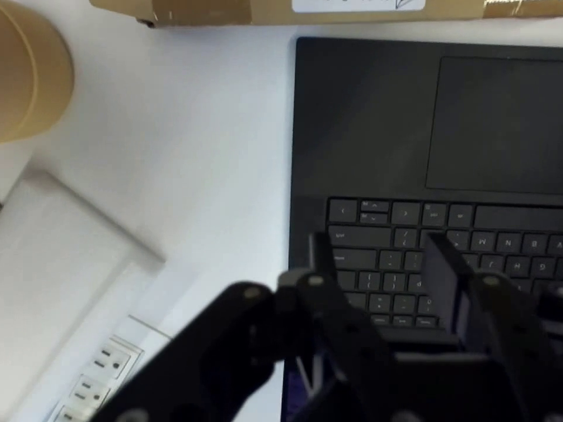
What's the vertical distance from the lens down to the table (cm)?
31cm
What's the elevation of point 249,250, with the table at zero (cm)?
0cm
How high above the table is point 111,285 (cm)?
2cm
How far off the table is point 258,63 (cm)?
0cm
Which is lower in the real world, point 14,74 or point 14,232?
point 14,232
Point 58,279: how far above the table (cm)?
2cm
